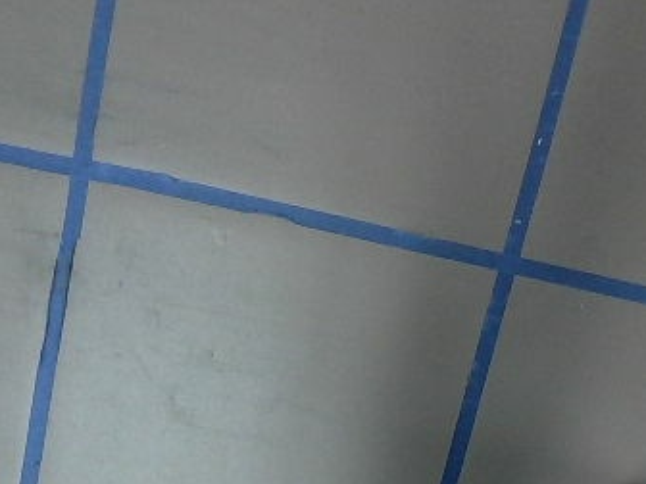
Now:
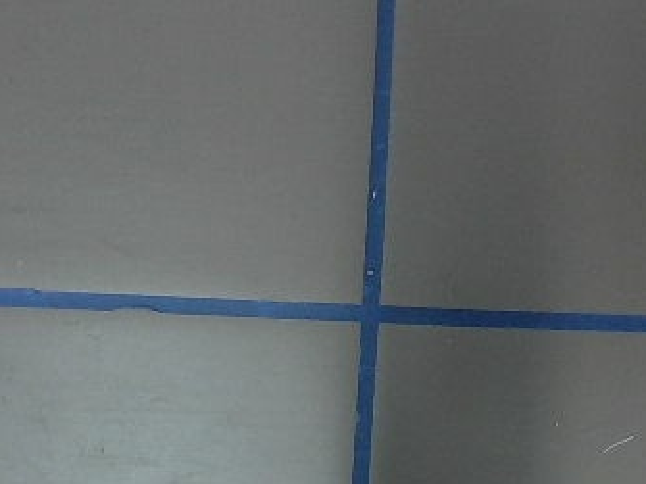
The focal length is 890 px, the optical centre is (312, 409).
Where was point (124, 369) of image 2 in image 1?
[248, 276]
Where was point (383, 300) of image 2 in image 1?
[525, 252]
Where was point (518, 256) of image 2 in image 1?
out of view
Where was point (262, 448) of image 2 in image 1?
[372, 380]
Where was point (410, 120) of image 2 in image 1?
[592, 70]
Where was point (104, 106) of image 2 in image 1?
out of view
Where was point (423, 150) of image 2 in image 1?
[599, 105]
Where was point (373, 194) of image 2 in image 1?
[538, 141]
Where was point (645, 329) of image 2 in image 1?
out of view
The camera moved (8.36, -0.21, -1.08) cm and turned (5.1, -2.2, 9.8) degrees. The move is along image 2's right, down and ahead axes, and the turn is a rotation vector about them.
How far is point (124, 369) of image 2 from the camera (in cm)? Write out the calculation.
In image 1: (248, 276)
Lens distortion: small
Without the rotation = (248, 276) rotated by (-5.1, 2.2, -9.8) degrees = (268, 366)
Parallax in x = 268 − 124 = 144 px
Pixels from centre = 268 − 312 = -44 px
Depth = (focal length × move right − pixels from centre × move ahead) ÷ parallax = (890 × 8.36 − (-44) × (-1.08)) ÷ 144 = (7440.4 − 47.52) ÷ 144 = 7392.88 ÷ 144 = 51.3 cm
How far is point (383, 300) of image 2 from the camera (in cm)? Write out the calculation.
In image 1: (525, 252)
Lens distortion: small
Without the rotation = (525, 252) rotated by (-5.1, 2.2, -9.8) degrees = (535, 295)
Parallax in x = 535 − 383 = 152 px
Pixels from centre = 535 − 312 = 223 px
Depth = (focal length × move right − pixels from centre × move ahead) ÷ parallax = (890 × 8.36 − 223 × (-1.08)) ÷ 152 = (7440.4 − (-240.84)) ÷ 152 = 7681.24 ÷ 152 = 50.5 cm
